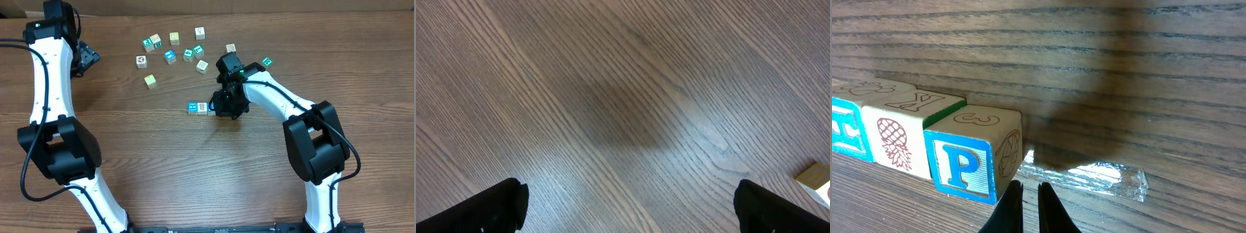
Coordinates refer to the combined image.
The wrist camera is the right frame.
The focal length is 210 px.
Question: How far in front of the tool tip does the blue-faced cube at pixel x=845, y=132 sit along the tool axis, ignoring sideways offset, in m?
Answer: 0.010 m.

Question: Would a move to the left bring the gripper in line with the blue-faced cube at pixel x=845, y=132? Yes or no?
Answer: yes

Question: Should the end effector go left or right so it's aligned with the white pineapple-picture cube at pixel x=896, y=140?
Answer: For the white pineapple-picture cube at pixel x=896, y=140, it's left.

